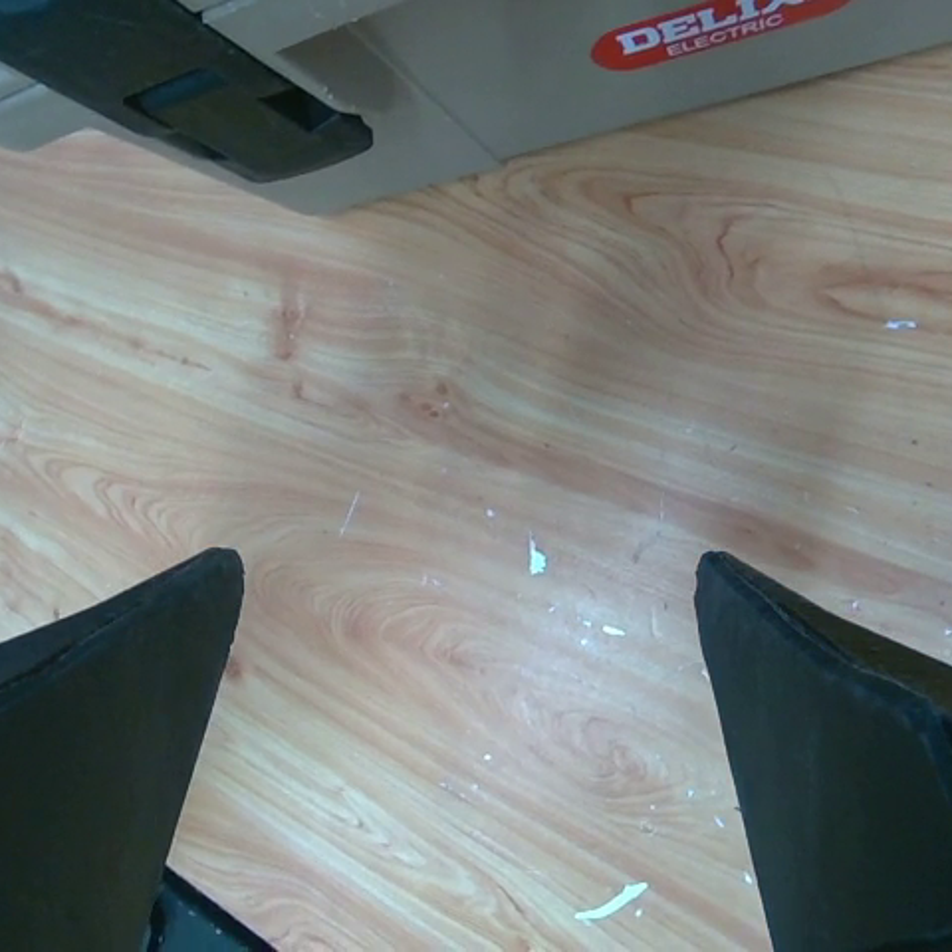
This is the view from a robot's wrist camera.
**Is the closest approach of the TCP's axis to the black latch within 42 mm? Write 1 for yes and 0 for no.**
0

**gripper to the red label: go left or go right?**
Right, no doubt.

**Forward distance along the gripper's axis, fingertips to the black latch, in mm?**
Around 110 mm to go.

